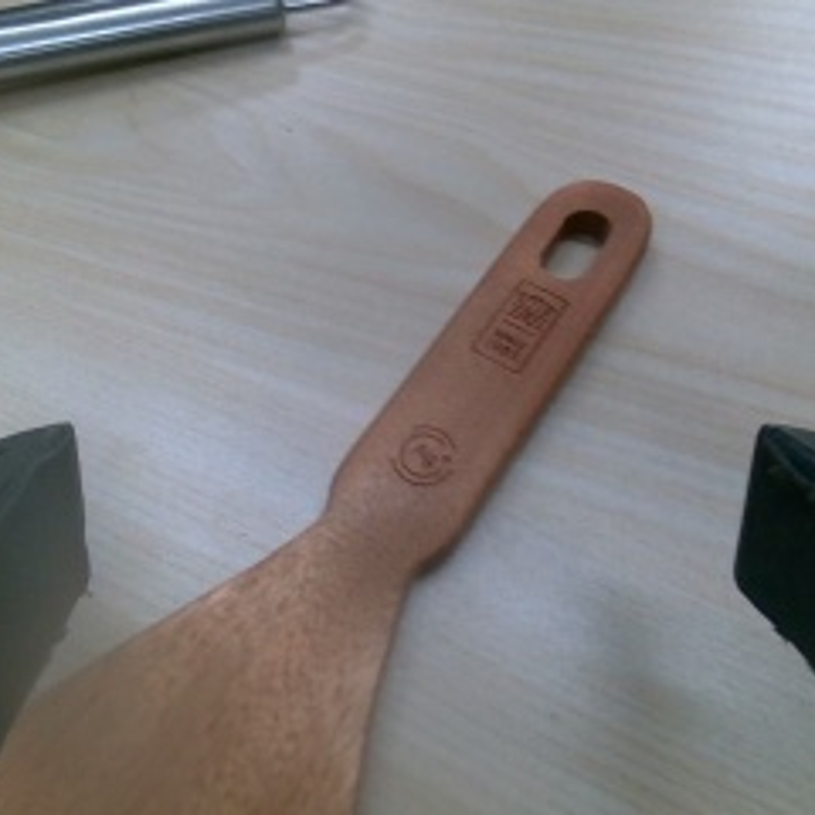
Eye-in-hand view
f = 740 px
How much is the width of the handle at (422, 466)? About 2.4 cm.
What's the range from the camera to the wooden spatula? About 11.6 cm.
